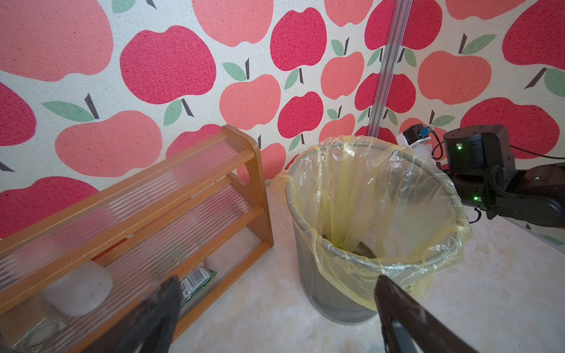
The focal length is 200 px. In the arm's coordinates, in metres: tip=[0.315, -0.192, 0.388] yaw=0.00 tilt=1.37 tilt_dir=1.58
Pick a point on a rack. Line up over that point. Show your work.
Rack: at (260, 196)
Where the gripper would land: below the image
Gap right in the image ~ -0.049 m
Gap up in the image ~ 0.244 m
Image right, in the arm's axes = (cos(yaw), sin(yaw)) = (cos(0.00), sin(0.00)) = (1.000, 0.000)
Image up, in the arm's axes = (-sin(yaw), cos(yaw)) = (0.000, 1.000)
Move = gap right * image right + gap up * image up = -0.049 * (1.000, 0.000) + 0.244 * (0.000, 1.000) = (-0.049, 0.244) m
New position = tip + move = (0.315, -0.192) + (-0.049, 0.244) = (0.266, 0.052) m
Length of the move = sqrt((-0.049)**2 + 0.244**2) = 0.249 m
Lined up to begin with (within 0.02 m)? 0.249 >= 0.02, so no
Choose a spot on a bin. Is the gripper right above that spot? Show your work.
Bin: at (309, 288)
Where the gripper would land: below the image
Gap right in the image ~ 0.038 m
Gap up in the image ~ 0.133 m
Image right, in the arm's axes = (cos(yaw), sin(yaw)) = (cos(0.00), sin(0.00)) = (1.000, 0.000)
Image up, in the arm's axes = (-sin(yaw), cos(yaw)) = (0.000, 1.000)
Move = gap right * image right + gap up * image up = 0.038 * (1.000, 0.000) + 0.133 * (0.000, 1.000) = (0.038, 0.133) m
New position = tip + move = (0.315, -0.192) + (0.038, 0.133) = (0.353, -0.059) m
Length of the move = sqrt(0.038**2 + 0.133**2) = 0.138 m
Lined up (within 0.02 m)? 0.138 >= 0.02, so no
